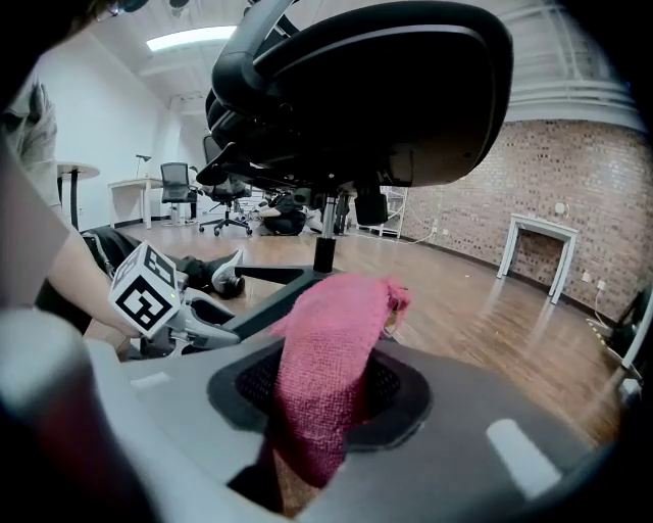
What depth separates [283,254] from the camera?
43.77 inches

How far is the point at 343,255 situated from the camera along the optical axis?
1272mm

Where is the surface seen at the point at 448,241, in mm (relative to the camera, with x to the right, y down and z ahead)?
(2264, -302, 2335)

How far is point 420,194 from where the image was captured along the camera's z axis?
2.84 meters

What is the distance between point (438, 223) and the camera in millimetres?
2514

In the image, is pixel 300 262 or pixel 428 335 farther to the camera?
pixel 300 262

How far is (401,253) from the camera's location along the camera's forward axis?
5.524 ft

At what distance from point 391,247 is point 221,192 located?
215.1 centimetres

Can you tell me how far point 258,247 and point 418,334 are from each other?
3.959 feet

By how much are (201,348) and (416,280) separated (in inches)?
42.55

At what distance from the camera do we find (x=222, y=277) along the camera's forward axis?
51.5cm

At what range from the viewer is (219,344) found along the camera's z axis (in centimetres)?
19.4

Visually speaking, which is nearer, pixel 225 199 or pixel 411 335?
pixel 411 335

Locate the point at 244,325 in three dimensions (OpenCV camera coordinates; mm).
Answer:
(-135, 115, 235)

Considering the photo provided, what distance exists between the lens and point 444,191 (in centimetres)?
233.3

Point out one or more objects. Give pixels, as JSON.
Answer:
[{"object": "crumpled pink woven cloth", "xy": [332, 358]}]

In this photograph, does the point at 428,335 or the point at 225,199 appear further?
the point at 225,199

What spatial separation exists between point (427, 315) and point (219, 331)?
0.69 meters
